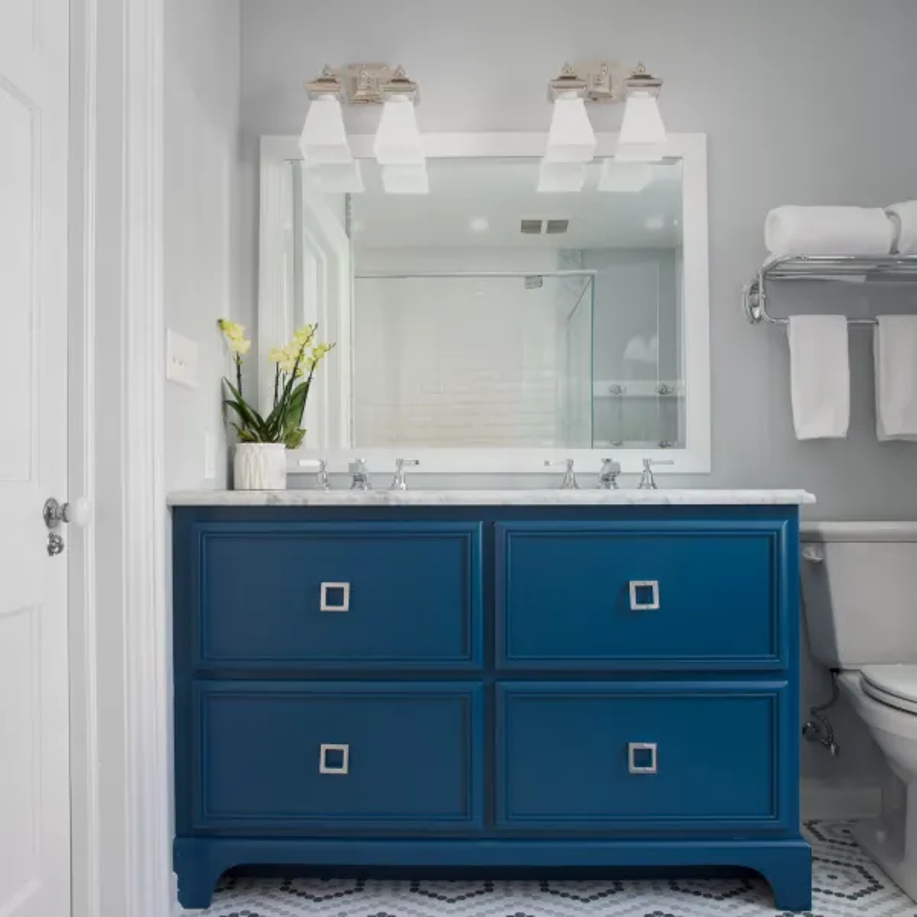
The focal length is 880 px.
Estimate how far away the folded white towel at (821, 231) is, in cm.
215.2
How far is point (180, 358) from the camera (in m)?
1.846
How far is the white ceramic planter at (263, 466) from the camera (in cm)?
213.1
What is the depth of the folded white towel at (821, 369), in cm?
224.2
